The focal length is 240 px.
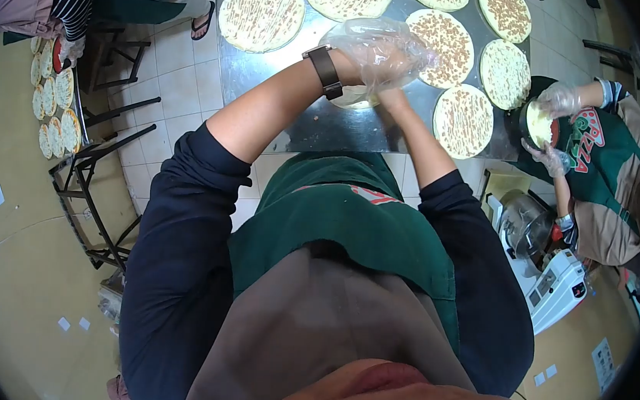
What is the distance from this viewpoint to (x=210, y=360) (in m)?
0.101

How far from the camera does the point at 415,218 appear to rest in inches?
10.06

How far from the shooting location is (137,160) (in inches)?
53.87

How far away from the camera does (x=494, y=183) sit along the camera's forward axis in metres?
1.320

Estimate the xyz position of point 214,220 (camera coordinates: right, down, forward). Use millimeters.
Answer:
(-96, 20, 199)

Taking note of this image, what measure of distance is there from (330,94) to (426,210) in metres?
0.259

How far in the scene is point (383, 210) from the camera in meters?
0.227

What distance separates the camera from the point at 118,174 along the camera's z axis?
1.217 meters

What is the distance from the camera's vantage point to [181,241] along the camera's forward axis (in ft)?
0.575

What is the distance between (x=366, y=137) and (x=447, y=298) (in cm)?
46.2

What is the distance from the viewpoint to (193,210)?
0.193m

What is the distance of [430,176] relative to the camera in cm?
36.4

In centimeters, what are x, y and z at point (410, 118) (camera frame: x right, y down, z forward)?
(15.6, -13.6, 36.4)

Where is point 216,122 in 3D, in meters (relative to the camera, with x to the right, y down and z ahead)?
(-0.105, -0.079, 0.216)
